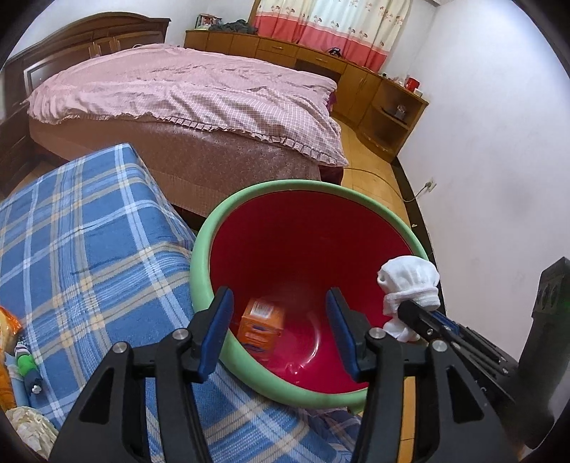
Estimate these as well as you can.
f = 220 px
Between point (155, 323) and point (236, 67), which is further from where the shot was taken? point (236, 67)
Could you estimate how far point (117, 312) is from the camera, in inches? about 5.0in
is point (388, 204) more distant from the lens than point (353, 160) no
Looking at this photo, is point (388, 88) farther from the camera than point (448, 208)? yes
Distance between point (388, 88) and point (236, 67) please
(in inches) about 65.3in
